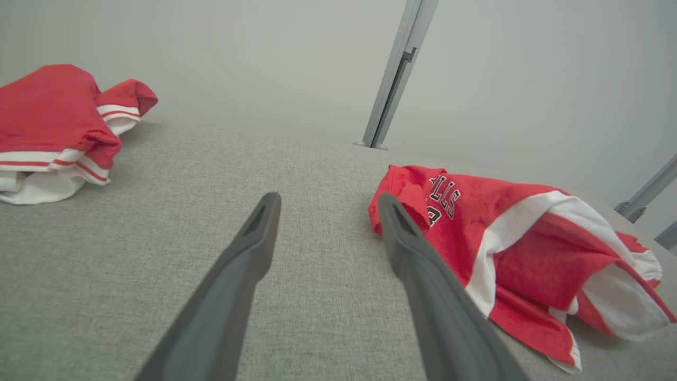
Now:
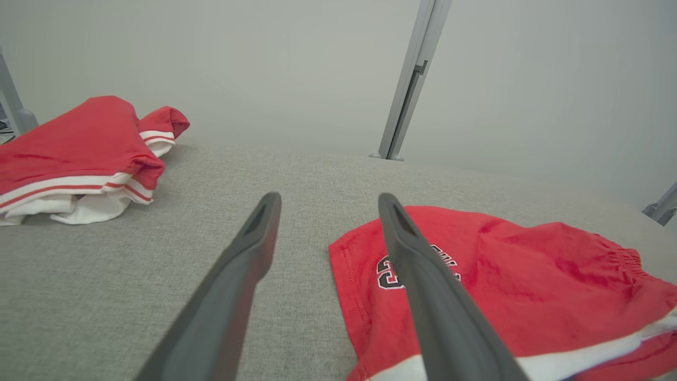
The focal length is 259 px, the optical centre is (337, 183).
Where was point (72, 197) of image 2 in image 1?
[17, 174]
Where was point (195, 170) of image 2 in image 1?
[161, 149]
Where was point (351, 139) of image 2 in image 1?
[336, 125]
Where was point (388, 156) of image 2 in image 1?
[372, 145]
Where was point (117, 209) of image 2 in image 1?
[68, 189]
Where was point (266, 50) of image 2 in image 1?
[248, 26]
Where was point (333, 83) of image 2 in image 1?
[318, 66]
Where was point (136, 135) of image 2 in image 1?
[92, 109]
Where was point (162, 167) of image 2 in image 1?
[118, 144]
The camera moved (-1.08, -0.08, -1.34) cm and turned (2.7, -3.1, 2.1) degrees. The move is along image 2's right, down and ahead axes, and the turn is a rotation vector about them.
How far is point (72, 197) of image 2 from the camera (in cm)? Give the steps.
Same point in image 1: (17, 174)
Lens distortion: too large to triangulate
Depth by eye ≈ 21.6 cm
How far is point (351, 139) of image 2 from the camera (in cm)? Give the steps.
Same point in image 1: (336, 125)
Lens distortion: small
Without the rotation = (336, 125) rotated by (-2.7, 3.1, -2.1) degrees = (348, 137)
Disparity in x = 348 - 351 = -3 px, too small to triangulate
Depth by eye ≈ 72.5 cm
